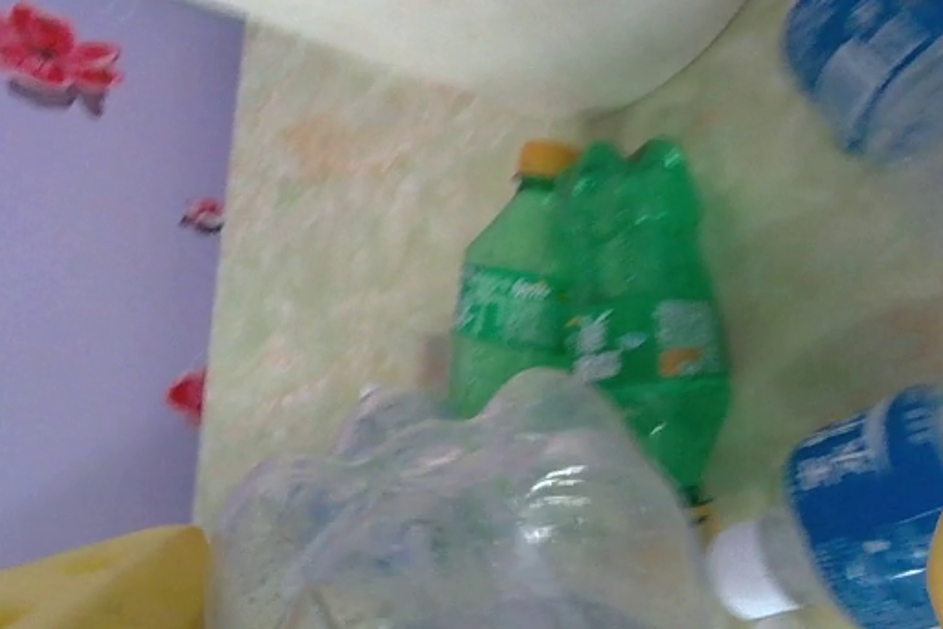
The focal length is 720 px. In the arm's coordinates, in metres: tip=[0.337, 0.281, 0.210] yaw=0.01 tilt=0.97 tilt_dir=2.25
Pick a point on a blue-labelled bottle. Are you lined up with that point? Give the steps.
Blue-labelled bottle: at (920, 34)
Spot straight below the gripper: (910, 502)
Error right in the image ≈ 0.023 m
Error up in the image ≈ 0.128 m
Image right, in the arm's axes = (cos(yaw), sin(yaw)) = (cos(0.01), sin(0.01)) = (1.000, 0.010)
Image up, in the arm's axes = (-sin(yaw), cos(yaw)) = (-0.010, 1.000)
Move = error right × image right + error up × image up = 0.023 × (1.000, 0.010) + 0.128 × (-0.010, 1.000) = (0.022, 0.128) m
New position = tip + move = (0.337, 0.281) + (0.022, 0.128) = (0.359, 0.409) m
Length of the move = √(0.022² + 0.128²) = 0.130 m
Lined up (within 0.02 m)? 0.130 ≥ 0.02, so no
